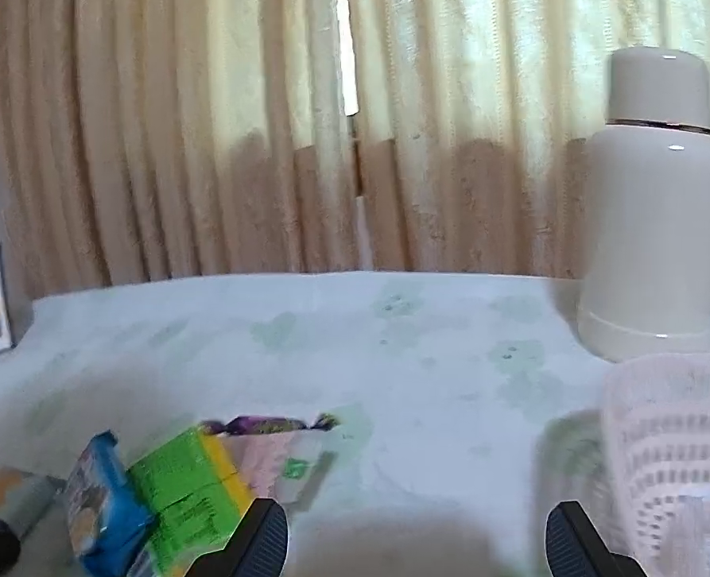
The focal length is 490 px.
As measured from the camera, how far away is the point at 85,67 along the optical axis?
37.50 inches

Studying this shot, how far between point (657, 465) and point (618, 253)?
0.18m

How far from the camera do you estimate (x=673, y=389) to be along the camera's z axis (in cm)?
19.0

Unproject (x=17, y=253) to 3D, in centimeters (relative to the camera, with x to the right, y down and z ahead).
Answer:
(-101.9, -15.4, 122.6)

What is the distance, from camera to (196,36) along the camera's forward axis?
35.38 inches

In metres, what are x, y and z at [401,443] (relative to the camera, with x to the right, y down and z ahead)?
(0.027, 0.090, 0.275)

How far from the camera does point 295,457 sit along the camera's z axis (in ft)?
0.71

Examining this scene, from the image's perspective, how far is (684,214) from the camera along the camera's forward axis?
28.6 centimetres

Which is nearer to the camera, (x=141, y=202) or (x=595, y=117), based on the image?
(x=595, y=117)

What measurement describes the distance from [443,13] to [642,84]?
2.090ft

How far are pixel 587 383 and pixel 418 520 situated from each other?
17.5 cm

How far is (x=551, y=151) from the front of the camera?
2.634ft

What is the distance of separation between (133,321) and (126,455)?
291 mm

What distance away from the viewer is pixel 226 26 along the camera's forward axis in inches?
36.39

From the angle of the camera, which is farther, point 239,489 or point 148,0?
point 148,0

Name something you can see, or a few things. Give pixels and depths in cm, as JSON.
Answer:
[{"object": "white flask", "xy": [667, 206], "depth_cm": 29.0}]

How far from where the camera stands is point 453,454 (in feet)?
0.84

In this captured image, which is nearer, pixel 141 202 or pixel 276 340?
pixel 276 340
